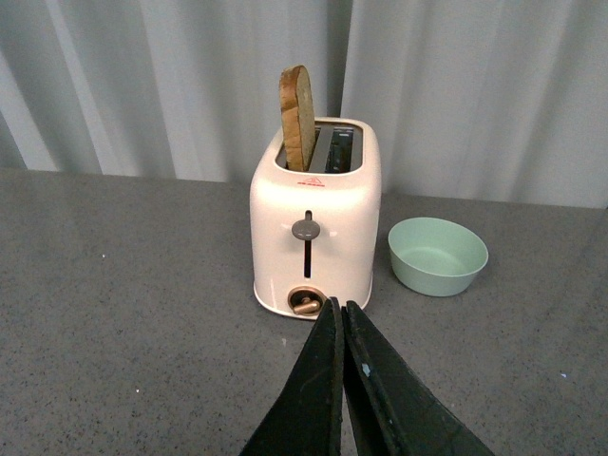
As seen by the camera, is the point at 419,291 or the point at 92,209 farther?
the point at 92,209

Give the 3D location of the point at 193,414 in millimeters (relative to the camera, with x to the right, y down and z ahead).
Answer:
(-96, 158, 327)

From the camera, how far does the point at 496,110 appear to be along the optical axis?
0.574 m

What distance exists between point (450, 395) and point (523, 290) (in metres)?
0.201

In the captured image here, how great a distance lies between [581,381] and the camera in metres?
0.357

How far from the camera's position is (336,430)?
0.059 metres

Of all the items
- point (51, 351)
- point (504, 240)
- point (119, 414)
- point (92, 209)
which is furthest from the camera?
point (92, 209)

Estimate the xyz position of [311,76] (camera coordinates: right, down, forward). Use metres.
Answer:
(0.011, -0.237, 0.572)

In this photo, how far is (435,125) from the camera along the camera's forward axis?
0.599 meters

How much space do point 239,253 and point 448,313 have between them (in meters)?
0.279

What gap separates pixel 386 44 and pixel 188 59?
0.298 m

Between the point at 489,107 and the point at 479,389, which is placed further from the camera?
the point at 489,107

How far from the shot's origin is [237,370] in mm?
366

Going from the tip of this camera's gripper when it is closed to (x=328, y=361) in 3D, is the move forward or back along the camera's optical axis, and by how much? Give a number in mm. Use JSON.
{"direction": "back", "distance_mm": 28}

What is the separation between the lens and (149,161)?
72.1 centimetres

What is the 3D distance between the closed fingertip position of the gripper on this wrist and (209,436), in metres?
0.271

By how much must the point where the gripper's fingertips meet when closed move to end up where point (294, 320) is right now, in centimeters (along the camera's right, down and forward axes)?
(-1.9, 7.6, 32.0)

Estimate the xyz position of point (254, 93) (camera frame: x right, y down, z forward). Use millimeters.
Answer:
(-80, -227, 613)

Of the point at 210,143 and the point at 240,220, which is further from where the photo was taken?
the point at 210,143

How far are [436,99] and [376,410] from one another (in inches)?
23.31

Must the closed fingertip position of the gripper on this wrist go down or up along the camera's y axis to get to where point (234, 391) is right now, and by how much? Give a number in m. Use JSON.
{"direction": "down", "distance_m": 0.124}

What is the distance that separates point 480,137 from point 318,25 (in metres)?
0.304

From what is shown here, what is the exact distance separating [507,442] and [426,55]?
0.487 metres

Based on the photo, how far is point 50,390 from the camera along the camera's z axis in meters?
0.346

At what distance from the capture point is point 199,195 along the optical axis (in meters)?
0.673

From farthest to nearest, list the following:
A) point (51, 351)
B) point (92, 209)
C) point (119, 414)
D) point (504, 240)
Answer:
point (92, 209) → point (504, 240) → point (51, 351) → point (119, 414)

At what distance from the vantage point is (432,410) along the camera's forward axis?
0.205 ft
